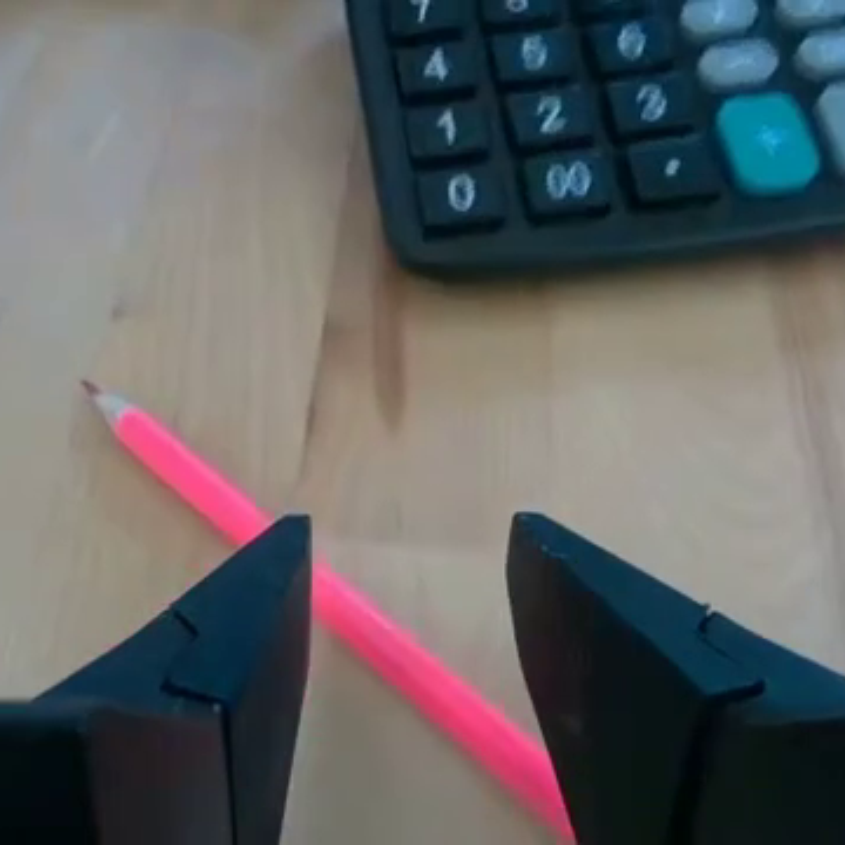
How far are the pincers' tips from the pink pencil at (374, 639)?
Approx. 1.0 in

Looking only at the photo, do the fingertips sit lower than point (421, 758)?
No

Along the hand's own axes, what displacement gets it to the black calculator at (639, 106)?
2.1 in to the right, 2.6 in up and 3.1 in forward

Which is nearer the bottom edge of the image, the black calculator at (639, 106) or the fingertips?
The fingertips

